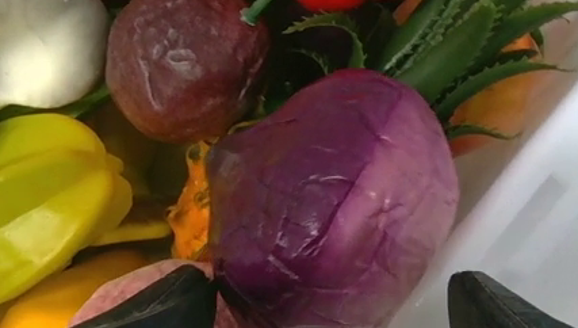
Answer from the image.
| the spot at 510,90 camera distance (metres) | 0.196 |
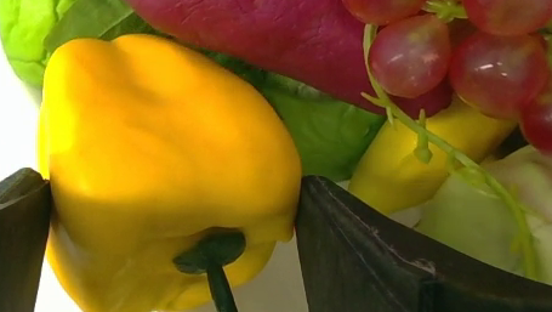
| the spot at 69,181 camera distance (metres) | 0.117 |
